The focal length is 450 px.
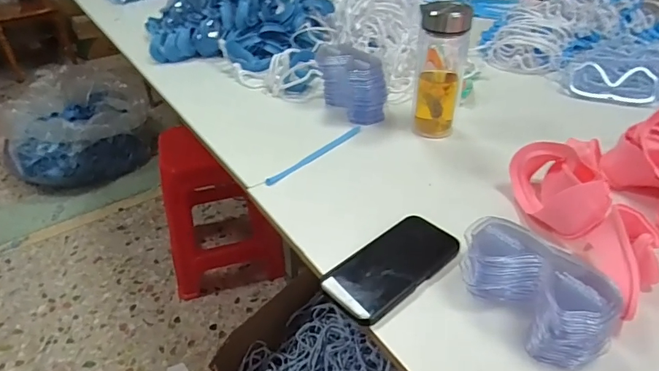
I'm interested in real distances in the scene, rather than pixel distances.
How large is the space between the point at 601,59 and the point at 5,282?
6.368 feet

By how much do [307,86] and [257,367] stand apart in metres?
0.683

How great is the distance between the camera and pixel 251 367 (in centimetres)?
108.7

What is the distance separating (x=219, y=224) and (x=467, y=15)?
1.403 m

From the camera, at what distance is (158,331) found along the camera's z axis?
140.4 centimetres

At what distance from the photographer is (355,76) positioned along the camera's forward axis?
0.753 metres

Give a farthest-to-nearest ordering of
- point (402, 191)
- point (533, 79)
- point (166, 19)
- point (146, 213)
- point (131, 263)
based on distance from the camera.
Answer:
point (146, 213) > point (131, 263) > point (166, 19) > point (533, 79) > point (402, 191)

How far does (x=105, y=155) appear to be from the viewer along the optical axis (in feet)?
6.616

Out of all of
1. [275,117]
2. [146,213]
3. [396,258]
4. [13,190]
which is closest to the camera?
[396,258]

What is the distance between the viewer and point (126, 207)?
194.7cm

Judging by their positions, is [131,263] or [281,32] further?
[131,263]

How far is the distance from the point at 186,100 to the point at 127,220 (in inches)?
45.27

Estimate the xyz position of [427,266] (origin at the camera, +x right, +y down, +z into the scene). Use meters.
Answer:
(0.112, 0.092, 0.508)

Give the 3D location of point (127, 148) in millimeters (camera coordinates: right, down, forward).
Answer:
(-949, -175, 2110)

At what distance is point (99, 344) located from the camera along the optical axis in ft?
4.522

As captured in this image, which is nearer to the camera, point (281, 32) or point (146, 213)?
point (281, 32)

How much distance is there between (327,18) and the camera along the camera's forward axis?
1.139m

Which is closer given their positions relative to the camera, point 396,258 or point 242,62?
point 396,258

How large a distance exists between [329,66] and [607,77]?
53.7 cm

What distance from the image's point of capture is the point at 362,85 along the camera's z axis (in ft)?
2.507

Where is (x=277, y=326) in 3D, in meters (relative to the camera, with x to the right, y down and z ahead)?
(-0.134, 0.359, 1.144)

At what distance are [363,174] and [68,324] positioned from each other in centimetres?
127.4

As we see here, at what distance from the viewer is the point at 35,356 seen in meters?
1.352
